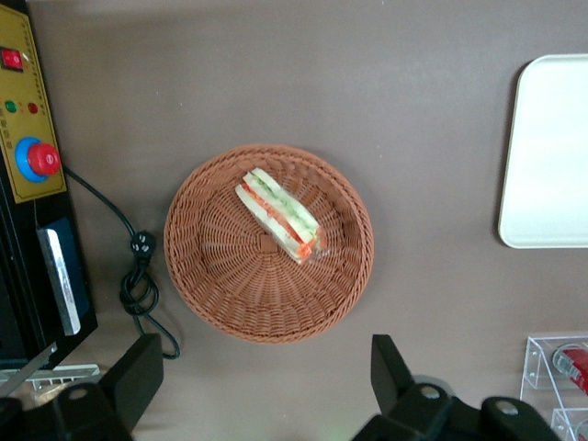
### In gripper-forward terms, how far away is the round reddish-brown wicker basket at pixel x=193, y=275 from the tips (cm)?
36.6 cm

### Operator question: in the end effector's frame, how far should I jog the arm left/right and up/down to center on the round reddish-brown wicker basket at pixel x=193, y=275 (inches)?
Left: 5.6 in, down: 3.3 in

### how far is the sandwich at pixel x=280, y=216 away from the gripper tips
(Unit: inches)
11.5 in

